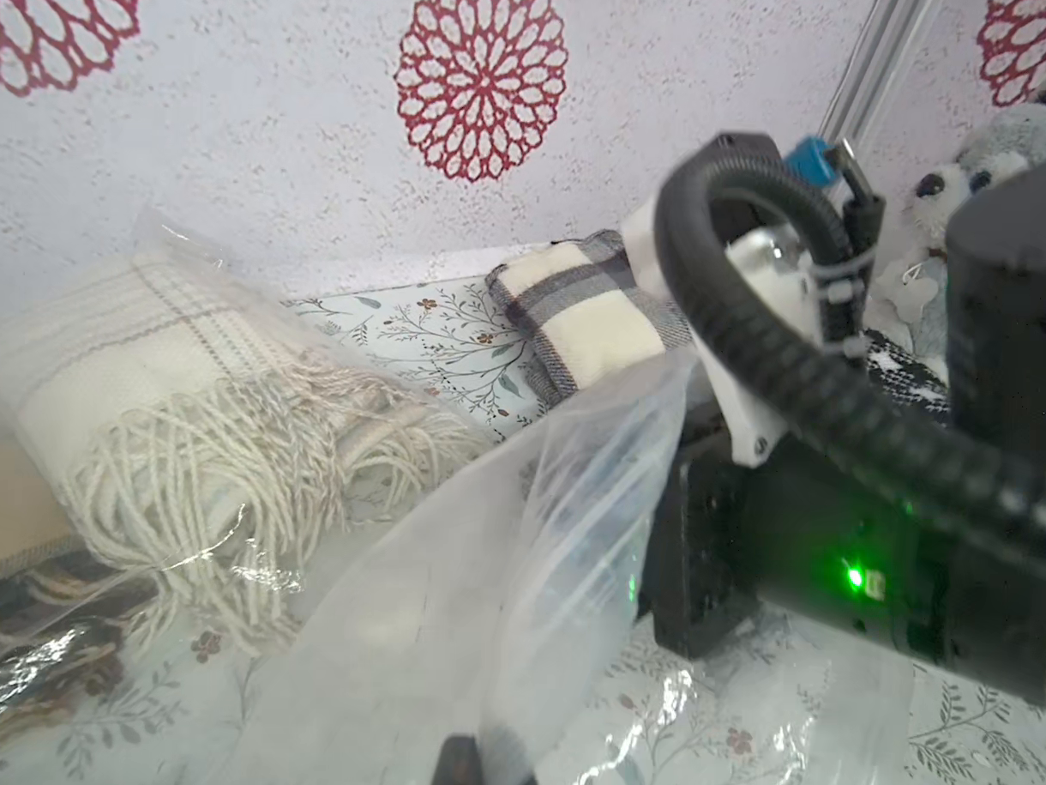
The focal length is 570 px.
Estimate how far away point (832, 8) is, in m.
0.60
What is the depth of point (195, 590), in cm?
31.5
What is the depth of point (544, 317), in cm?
46.6
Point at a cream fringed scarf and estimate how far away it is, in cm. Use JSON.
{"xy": [207, 437], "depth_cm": 32.4}
